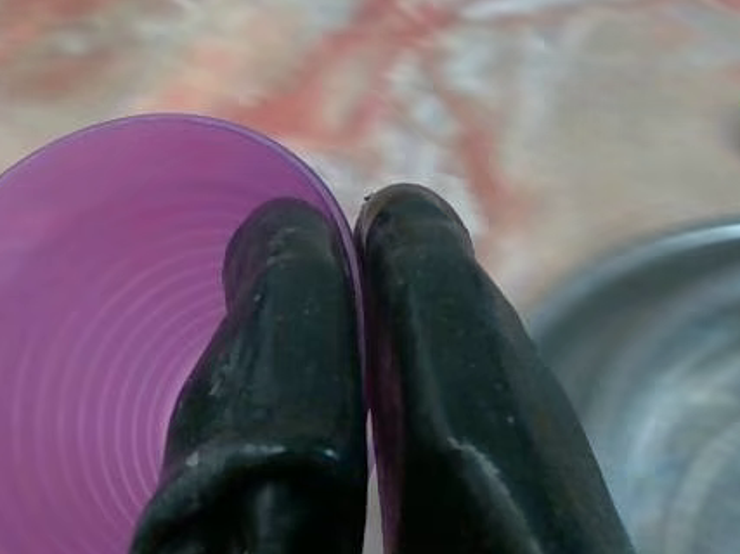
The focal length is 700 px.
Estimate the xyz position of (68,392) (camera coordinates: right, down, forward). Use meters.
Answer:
(-0.054, 0.021, 0.121)

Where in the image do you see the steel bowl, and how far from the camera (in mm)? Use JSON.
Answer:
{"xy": [739, 390], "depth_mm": 184}

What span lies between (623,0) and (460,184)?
0.162 m

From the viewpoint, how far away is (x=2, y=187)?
117 millimetres

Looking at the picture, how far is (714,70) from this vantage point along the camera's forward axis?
307mm

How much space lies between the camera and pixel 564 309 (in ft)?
0.653

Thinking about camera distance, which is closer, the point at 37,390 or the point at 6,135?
the point at 37,390

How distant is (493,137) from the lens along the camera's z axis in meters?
0.291

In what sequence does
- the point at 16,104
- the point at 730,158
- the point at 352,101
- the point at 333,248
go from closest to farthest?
the point at 333,248 → the point at 730,158 → the point at 352,101 → the point at 16,104

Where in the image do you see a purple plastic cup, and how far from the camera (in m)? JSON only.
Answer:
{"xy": [47, 390], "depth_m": 0.119}

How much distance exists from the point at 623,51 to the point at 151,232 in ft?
0.884

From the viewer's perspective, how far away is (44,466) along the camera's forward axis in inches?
4.43

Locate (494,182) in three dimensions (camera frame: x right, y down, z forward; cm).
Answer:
(4.7, -3.6, 27.1)

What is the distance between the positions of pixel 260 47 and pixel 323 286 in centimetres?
33.5

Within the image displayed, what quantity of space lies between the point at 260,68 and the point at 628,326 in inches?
9.58

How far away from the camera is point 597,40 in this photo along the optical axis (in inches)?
13.18

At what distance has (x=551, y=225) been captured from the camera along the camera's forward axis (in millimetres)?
251

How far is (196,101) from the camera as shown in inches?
13.57

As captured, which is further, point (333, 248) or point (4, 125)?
point (4, 125)
